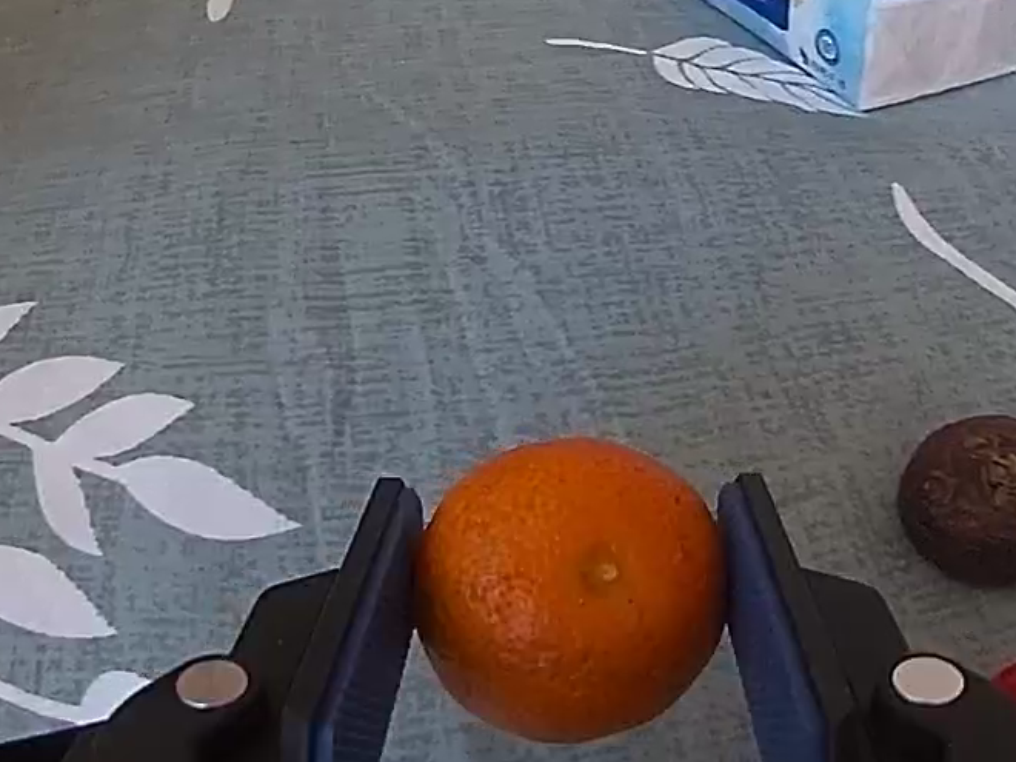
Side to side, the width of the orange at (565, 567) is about 0.037 meters.
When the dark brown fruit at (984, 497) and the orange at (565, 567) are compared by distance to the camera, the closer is the orange.
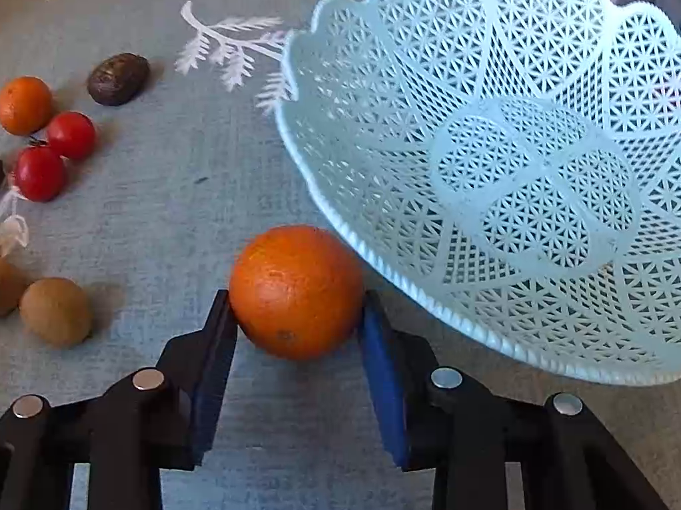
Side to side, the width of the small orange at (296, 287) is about 0.036 meters.
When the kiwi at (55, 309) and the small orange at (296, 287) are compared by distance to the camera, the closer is the small orange.
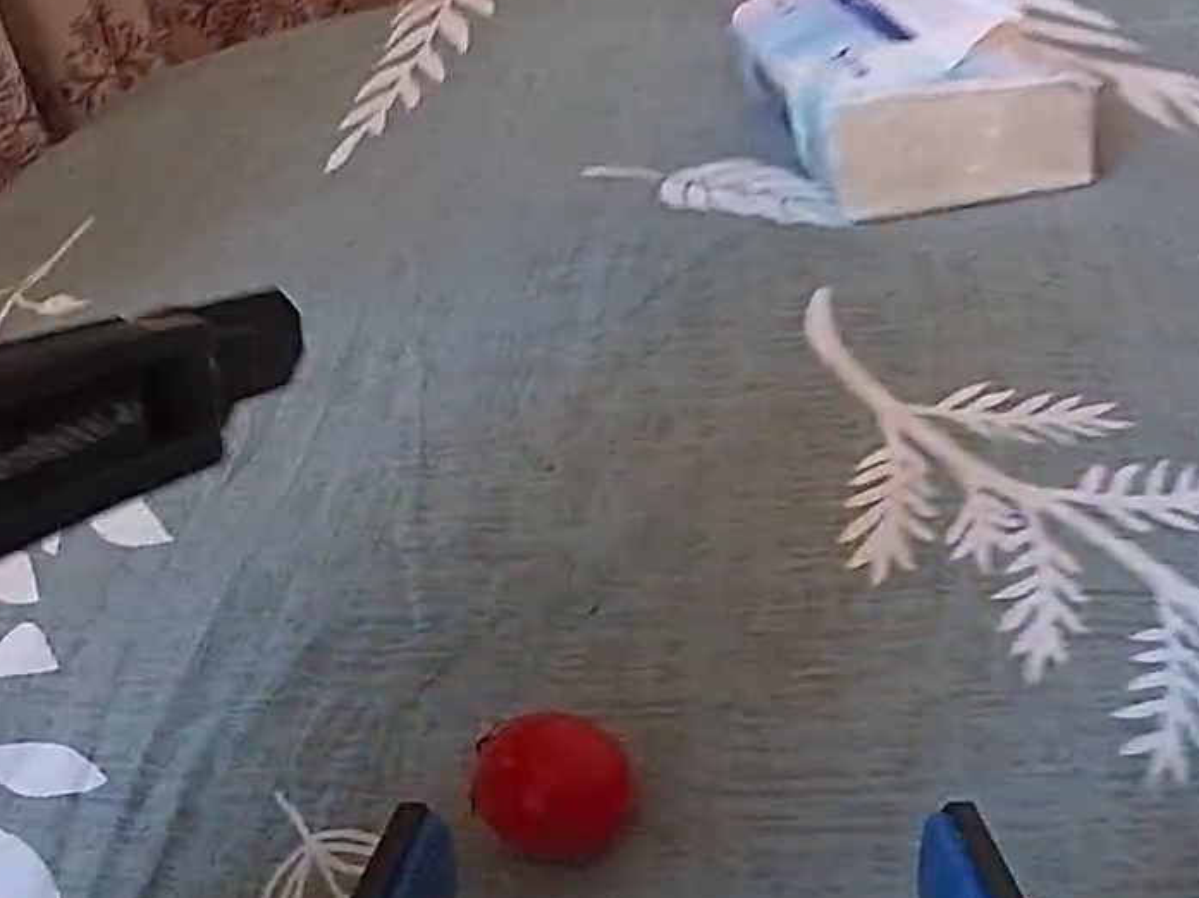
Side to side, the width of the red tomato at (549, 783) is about 0.029 meters.
